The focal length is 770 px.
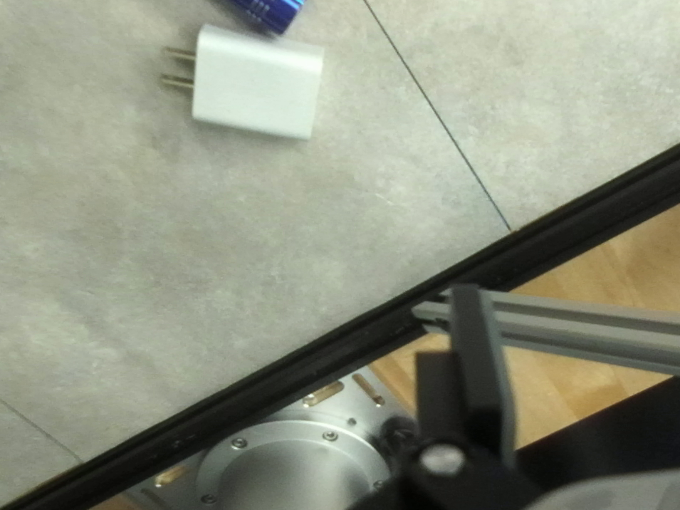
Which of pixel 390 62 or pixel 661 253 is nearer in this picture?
pixel 390 62

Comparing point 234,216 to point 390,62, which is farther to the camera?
point 234,216

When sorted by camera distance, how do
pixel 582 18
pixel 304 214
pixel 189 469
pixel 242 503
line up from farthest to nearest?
pixel 189 469, pixel 242 503, pixel 304 214, pixel 582 18

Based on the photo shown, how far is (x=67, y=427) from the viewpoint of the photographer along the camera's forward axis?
47.5 cm

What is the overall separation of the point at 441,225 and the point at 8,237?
0.218m

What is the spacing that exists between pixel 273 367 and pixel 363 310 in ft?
0.209

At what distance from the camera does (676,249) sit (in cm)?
40.4

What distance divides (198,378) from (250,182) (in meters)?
0.132

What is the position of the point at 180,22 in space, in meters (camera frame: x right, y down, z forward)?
(-0.068, -0.100, 0.349)

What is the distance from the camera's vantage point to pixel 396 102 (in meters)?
0.365

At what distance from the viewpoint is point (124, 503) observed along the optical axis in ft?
1.664

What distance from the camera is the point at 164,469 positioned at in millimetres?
468

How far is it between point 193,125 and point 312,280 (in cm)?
10.2

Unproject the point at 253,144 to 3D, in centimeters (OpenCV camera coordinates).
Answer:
(-4.1, -5.3, 37.8)

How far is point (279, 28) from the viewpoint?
32.9 cm

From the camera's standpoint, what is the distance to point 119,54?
1.173 feet

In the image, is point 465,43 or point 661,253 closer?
point 465,43

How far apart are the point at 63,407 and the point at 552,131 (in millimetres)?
320

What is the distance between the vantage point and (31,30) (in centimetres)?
35.3

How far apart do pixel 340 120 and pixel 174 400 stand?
0.663ft

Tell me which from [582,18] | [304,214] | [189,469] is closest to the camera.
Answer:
[582,18]

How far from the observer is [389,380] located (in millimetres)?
451

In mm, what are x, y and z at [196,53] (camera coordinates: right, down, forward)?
(-58, -82, 330)
